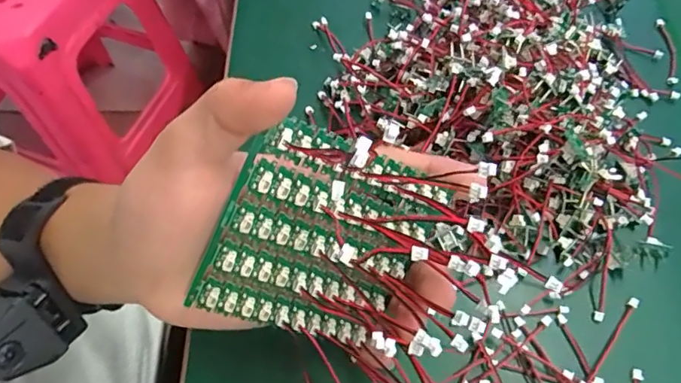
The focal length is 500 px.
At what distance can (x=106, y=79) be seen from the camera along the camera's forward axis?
4.292ft

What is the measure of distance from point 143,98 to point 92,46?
169 mm

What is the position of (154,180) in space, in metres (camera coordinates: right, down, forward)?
(-0.068, -0.004, 0.182)

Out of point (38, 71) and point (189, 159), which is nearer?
point (189, 159)

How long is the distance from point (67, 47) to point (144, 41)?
13.86 inches

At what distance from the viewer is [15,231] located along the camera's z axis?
9.49 inches

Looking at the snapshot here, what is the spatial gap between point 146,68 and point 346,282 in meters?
1.211

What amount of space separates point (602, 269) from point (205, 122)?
0.698 ft

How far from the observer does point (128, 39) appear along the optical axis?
3.727ft

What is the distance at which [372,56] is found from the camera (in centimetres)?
32.4

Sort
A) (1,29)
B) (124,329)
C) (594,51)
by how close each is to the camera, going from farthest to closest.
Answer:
(1,29), (124,329), (594,51)

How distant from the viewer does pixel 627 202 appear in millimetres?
269

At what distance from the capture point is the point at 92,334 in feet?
1.233

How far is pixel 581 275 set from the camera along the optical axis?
0.257 metres

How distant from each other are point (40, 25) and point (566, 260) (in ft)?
2.629

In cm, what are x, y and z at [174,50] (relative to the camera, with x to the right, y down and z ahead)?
(-33.1, -28.2, 99.8)

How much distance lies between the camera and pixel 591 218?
10.40 inches

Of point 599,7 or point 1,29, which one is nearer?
point 599,7

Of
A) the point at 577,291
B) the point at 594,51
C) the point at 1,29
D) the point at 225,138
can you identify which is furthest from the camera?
the point at 1,29

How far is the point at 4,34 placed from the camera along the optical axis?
72.4cm

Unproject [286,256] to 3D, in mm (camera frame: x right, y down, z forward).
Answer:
(-22, 26, 202)

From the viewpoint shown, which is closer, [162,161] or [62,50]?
[162,161]

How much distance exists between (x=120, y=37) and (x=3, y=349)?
42.77 inches
